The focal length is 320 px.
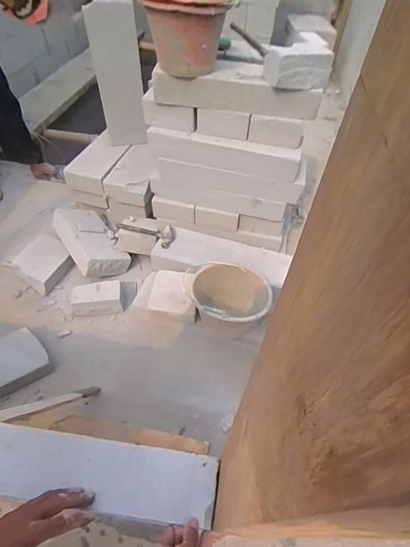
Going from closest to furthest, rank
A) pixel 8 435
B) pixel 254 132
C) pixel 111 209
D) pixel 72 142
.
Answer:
1. pixel 8 435
2. pixel 254 132
3. pixel 111 209
4. pixel 72 142

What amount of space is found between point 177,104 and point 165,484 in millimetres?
1197

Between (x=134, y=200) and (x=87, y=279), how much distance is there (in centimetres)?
46.0

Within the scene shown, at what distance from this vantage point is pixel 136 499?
0.502m

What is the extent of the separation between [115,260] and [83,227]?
0.291m

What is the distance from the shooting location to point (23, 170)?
2184 mm

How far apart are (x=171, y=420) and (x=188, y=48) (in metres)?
1.267

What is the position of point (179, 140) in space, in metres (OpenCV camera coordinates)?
(-0.098, -0.541, 1.317)

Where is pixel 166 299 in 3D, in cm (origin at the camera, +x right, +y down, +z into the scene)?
(-15.4, 10.7, 130.9)

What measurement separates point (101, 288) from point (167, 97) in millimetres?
818

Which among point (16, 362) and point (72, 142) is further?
point (72, 142)

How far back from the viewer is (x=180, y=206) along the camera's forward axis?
59.35 inches

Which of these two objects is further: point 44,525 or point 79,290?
point 79,290

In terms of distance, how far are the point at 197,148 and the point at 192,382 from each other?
93.5 centimetres

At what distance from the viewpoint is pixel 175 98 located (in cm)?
119.1

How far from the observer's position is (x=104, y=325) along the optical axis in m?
1.417

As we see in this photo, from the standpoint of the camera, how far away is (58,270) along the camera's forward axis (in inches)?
61.68

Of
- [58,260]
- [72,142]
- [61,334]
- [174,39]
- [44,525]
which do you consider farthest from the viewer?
[72,142]

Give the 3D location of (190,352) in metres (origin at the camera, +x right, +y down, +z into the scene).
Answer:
(-0.056, 0.321, 1.291)

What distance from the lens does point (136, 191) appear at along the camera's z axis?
1597 millimetres

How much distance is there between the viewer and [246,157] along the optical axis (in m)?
1.282

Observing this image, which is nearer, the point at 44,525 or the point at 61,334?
the point at 44,525

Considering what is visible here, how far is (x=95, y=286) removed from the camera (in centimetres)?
143.8
